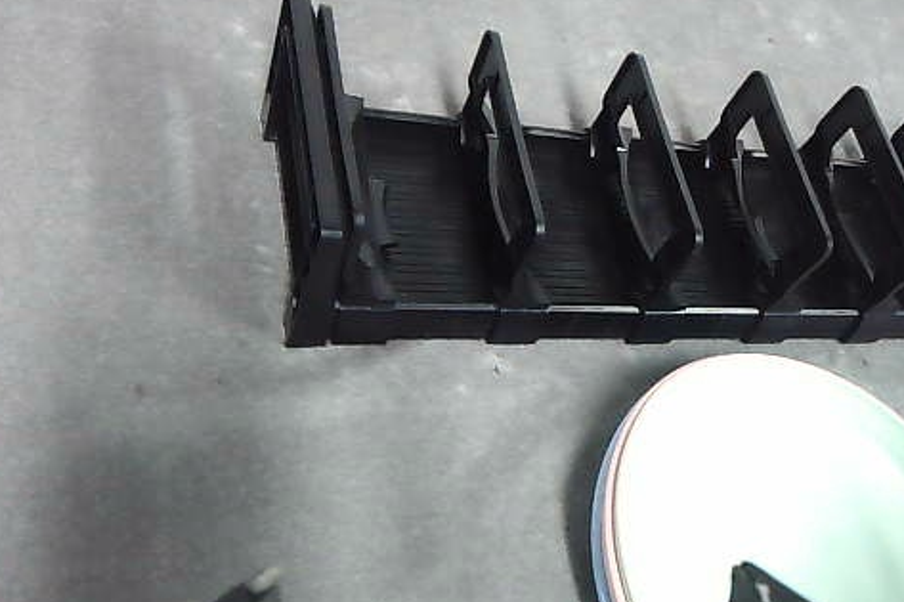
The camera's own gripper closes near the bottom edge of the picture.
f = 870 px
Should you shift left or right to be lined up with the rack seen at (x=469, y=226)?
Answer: left
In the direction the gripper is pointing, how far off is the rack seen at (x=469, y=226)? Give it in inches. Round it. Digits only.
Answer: 12
